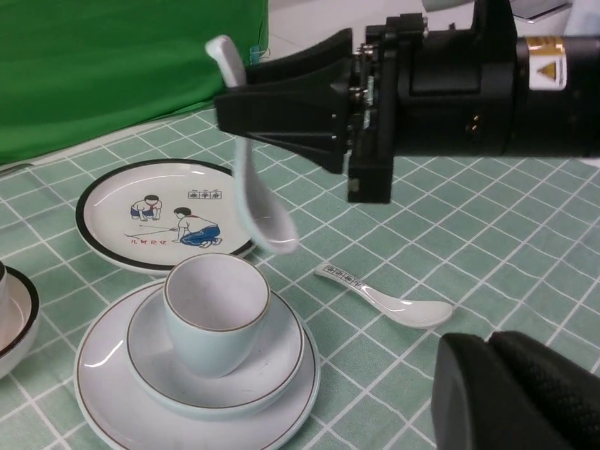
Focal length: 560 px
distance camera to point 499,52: 251 mm
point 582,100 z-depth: 250 mm
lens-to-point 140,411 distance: 386 mm
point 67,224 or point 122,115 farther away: point 122,115
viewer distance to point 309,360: 433 mm
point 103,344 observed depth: 421 mm
